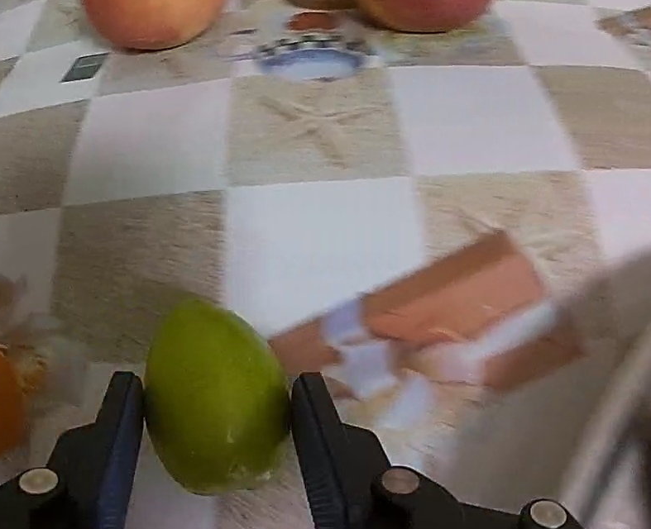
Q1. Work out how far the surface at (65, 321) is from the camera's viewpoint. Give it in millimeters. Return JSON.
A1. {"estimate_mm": 163}

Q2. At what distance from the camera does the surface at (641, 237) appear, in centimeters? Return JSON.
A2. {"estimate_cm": 16.0}

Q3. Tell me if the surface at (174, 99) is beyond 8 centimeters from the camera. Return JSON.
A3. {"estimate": true}

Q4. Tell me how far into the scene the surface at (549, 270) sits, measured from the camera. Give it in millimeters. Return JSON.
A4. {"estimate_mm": 159}

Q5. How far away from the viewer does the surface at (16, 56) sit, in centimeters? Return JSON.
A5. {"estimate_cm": 23.7}

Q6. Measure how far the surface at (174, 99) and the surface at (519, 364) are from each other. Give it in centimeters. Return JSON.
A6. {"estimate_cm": 16.9}

